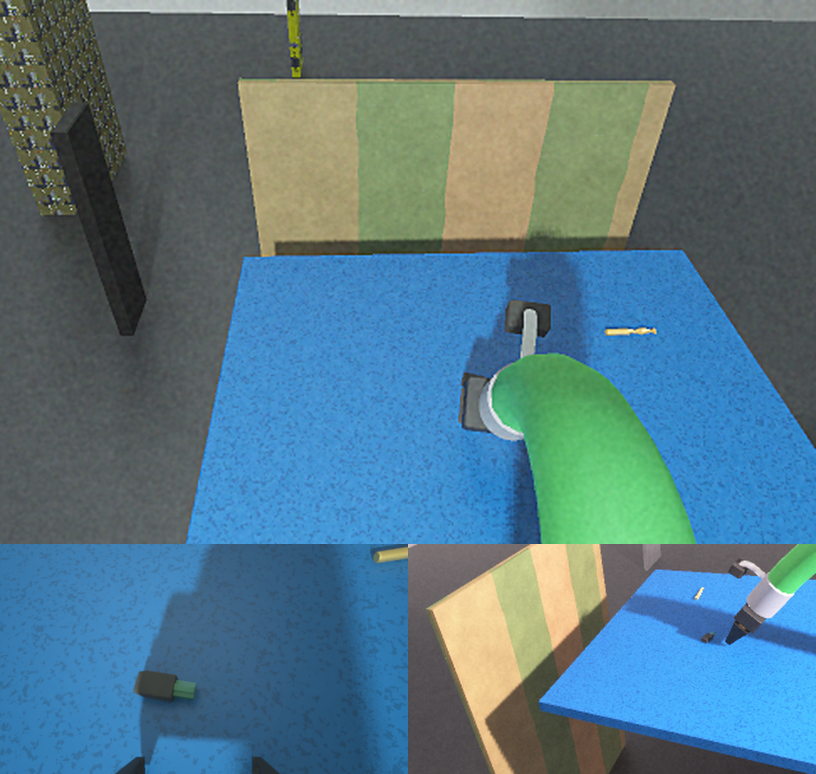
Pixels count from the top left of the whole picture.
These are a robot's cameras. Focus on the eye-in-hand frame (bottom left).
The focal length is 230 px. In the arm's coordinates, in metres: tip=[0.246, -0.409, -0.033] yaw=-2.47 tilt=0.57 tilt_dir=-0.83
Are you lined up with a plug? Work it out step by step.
Plug: at (163, 686)
Spot straight below the gripper: (199, 766)
Error right in the picture ≈ -0.025 m
Error up in the picture ≈ 0.052 m
Picture right, in the arm's axes = (cos(yaw), sin(yaw)) = (cos(-2.47), sin(-2.47)) = (-0.783, -0.622)
Picture up, in the arm's axes = (-sin(yaw), cos(yaw)) = (0.622, -0.783)
Move = error right * picture right + error up * picture up = -0.025 * (-0.783, -0.622) + 0.052 * (0.622, -0.783) = (0.052, -0.025) m
New position = tip + move = (0.246, -0.409) + (0.052, -0.025) = (0.298, -0.434) m
Distance to move = sqrt(0.052^2 + (-0.025)^2) = 0.058 m
Lined up (within 0.02 m)? 0.058 >= 0.02, so no
